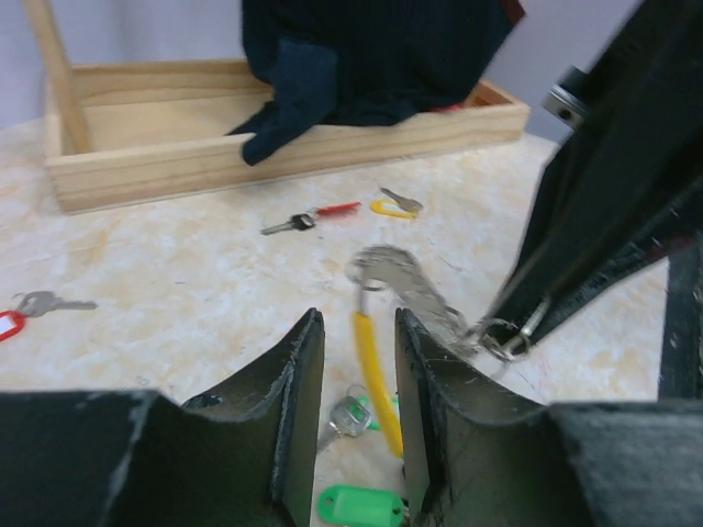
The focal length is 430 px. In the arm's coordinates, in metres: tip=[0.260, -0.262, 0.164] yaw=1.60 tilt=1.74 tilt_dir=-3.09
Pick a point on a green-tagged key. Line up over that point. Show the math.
Green-tagged key: pixel (343, 505)
Going straight down, the gripper lands at: (340, 487)
Error right in the image ~ 0.002 m
Error up in the image ~ -0.009 m
Image right, in the arm's axes = (cos(yaw), sin(yaw)) = (cos(1.60), sin(1.60)) = (-0.029, 1.000)
Image up, in the arm's axes = (-sin(yaw), cos(yaw)) = (-1.000, -0.029)
Move = error right * image right + error up * image up = 0.002 * (-0.029, 1.000) + (-0.009) * (-1.000, -0.029) = (0.009, 0.002) m
New position = tip + move = (0.260, -0.262) + (0.009, 0.002) = (0.269, -0.260) m
Distance to move = sqrt(0.009**2 + 0.002**2) = 0.009 m
Lined up before the move (within 0.02 m)? 0.009 < 0.02, so yes
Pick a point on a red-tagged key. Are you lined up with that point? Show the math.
Red-tagged key: pixel (13, 321)
Going straight down, the gripper lands at: (340, 487)
Error right in the image ~ -0.237 m
Error up in the image ~ 0.099 m
Image right, in the arm's axes = (cos(yaw), sin(yaw)) = (cos(1.60), sin(1.60)) = (-0.029, 1.000)
Image up, in the arm's axes = (-sin(yaw), cos(yaw)) = (-1.000, -0.029)
Move = error right * image right + error up * image up = -0.237 * (-0.029, 1.000) + 0.099 * (-1.000, -0.029) = (-0.092, -0.240) m
New position = tip + move = (0.260, -0.262) + (-0.092, -0.240) = (0.168, -0.502) m
Distance to move = sqrt((-0.092)**2 + (-0.240)**2) = 0.257 m
Lined up (within 0.02 m)? 0.257 >= 0.02, so no
